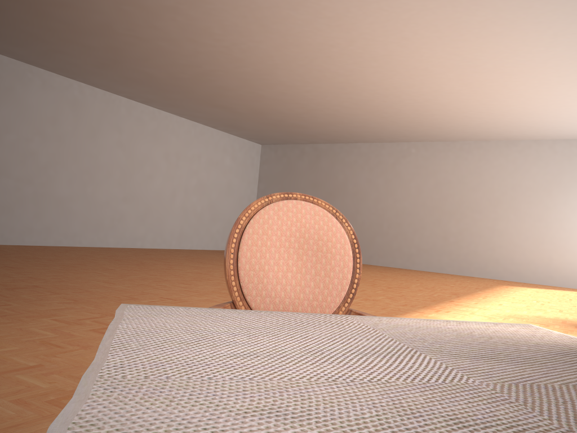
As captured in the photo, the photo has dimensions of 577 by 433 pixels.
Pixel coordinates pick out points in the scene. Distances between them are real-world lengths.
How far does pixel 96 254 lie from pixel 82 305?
20.8 ft

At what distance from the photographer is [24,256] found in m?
8.55

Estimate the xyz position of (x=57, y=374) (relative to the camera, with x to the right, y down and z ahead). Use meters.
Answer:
(-1.16, 0.76, 2.51)

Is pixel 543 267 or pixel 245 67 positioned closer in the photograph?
pixel 245 67

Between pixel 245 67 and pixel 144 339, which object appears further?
pixel 245 67

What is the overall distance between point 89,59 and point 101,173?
3.36m

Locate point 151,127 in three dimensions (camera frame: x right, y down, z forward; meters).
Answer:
(-3.89, -2.70, 14.15)

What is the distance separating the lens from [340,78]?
10.1 metres

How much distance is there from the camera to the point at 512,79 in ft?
30.4

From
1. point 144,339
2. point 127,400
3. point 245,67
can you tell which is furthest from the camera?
point 245,67

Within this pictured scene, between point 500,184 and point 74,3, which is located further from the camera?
point 500,184

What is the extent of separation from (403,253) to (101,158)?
928cm

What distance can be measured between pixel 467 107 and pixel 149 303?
29.9 ft

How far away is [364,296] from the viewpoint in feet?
23.3

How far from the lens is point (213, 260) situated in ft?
39.0

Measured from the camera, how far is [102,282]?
6123mm

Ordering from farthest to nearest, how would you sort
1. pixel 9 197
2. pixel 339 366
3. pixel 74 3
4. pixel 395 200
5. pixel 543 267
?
pixel 395 200, pixel 543 267, pixel 9 197, pixel 74 3, pixel 339 366

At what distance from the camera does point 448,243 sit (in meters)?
15.0

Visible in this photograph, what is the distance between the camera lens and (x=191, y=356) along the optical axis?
522 millimetres

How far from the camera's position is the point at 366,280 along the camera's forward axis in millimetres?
9947

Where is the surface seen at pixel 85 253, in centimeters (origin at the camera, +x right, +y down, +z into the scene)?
(-426, 65, 1047)

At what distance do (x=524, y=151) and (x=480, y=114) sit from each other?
3103 mm

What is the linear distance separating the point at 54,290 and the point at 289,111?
9.12 m
